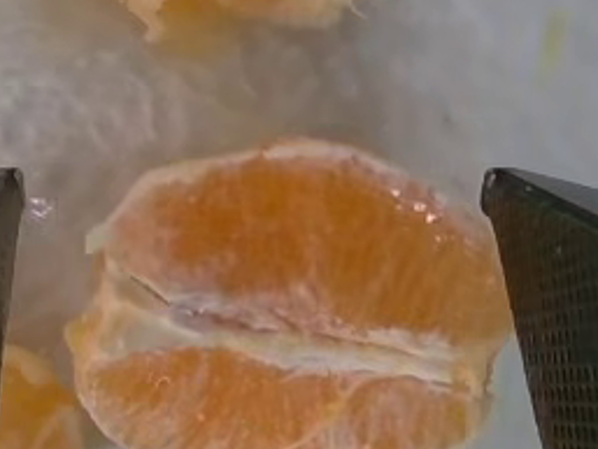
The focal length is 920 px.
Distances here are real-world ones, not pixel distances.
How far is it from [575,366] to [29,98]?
0.073 meters

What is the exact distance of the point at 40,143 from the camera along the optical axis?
0.396ft

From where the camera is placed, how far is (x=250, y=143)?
0.435 ft

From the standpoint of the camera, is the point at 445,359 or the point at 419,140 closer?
the point at 445,359

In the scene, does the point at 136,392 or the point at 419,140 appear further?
the point at 419,140

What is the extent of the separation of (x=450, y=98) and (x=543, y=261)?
0.046 m

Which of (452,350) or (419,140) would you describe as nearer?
(452,350)

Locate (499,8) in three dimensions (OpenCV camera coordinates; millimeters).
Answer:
(29, -32, 139)

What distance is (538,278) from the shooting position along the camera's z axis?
0.340 ft

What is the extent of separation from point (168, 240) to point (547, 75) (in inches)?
2.62

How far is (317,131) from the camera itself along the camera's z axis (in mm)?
136

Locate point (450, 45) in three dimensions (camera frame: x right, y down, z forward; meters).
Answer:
(0.022, -0.027, 0.139)

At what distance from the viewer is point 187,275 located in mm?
114

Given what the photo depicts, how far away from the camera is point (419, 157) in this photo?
0.469ft

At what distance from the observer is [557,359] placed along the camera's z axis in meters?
0.097

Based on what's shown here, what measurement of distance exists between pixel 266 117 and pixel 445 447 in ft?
0.163

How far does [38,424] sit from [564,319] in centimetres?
6.6

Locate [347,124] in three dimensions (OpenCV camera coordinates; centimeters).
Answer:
(0.7, -1.5, 13.8)

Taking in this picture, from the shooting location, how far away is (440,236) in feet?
0.382

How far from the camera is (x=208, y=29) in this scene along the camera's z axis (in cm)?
12.6
